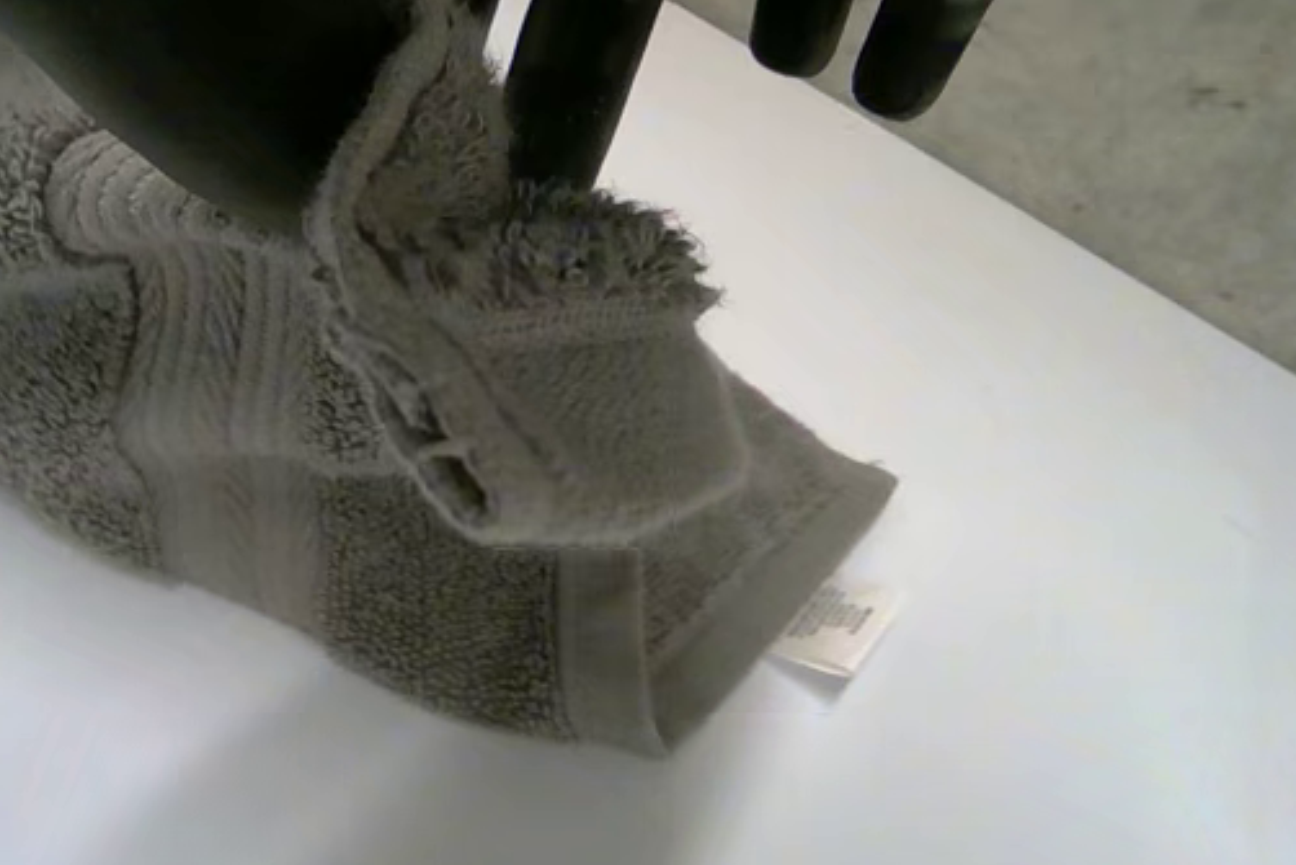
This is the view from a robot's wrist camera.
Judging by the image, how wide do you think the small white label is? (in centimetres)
3.1 centimeters
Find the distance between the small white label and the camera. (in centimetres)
40.3 centimeters
